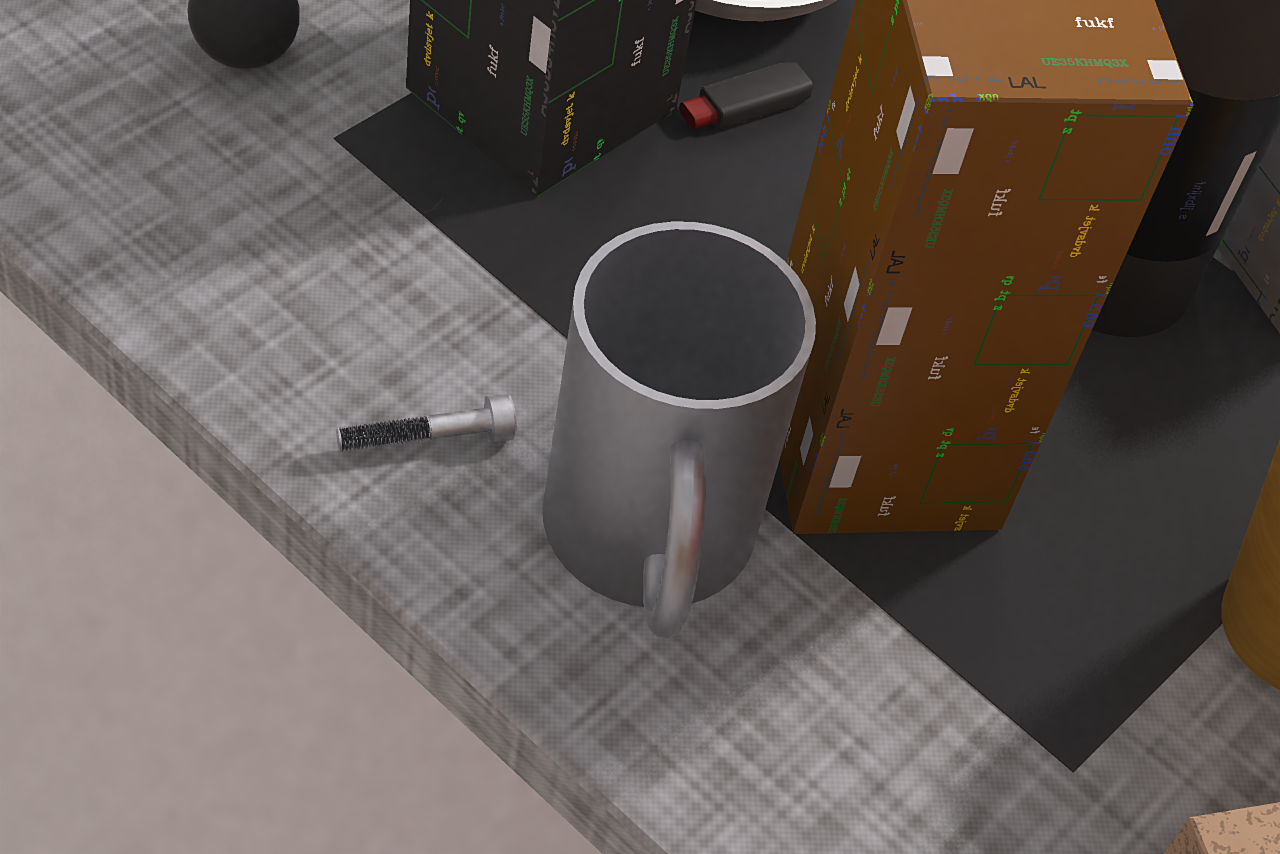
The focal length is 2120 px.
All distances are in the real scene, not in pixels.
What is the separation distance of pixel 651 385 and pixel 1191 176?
0.614 ft

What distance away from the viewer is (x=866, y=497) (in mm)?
665

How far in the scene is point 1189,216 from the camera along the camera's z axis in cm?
69.9

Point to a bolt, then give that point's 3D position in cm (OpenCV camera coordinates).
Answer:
(437,426), at (-6.4, 0.0, 67.4)

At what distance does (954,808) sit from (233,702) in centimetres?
109.8

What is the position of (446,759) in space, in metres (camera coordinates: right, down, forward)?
(-0.149, 0.256, 1.632)

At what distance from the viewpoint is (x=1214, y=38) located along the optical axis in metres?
0.641

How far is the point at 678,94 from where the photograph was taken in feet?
2.565

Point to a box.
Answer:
(965,246)

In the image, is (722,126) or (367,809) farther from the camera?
(367,809)

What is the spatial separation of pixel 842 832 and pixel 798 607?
0.077 metres

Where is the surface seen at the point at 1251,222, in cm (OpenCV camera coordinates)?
(21.8, -7.3, 75.7)

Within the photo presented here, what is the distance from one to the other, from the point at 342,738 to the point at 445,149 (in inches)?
37.29

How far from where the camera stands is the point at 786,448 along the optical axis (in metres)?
0.684

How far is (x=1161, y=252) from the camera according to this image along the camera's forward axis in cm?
71.2

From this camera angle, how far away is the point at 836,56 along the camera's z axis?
0.818 meters

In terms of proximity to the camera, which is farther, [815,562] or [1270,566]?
[815,562]

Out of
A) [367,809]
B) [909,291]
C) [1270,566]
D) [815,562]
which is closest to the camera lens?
[909,291]

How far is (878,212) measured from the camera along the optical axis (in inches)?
22.60
